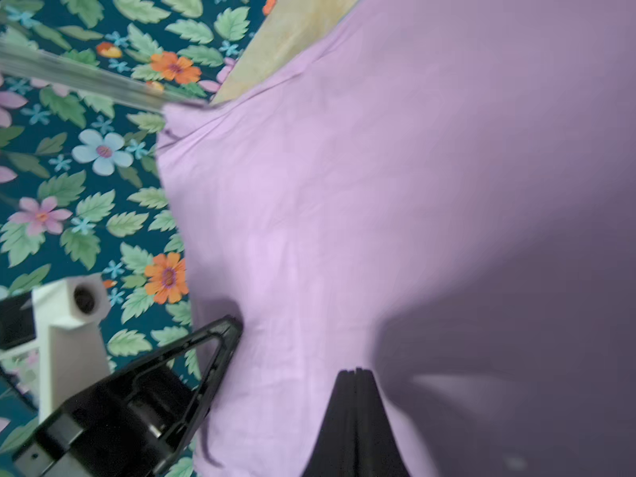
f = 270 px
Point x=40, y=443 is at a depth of 6 inches.
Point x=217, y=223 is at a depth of 8 inches.
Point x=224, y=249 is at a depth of 7 inches.
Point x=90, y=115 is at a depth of 23 inches.
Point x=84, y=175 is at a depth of 22 inches.
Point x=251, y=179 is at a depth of 6 inches.
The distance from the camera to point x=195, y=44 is 20 inches.
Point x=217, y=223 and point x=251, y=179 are 2 inches apart.
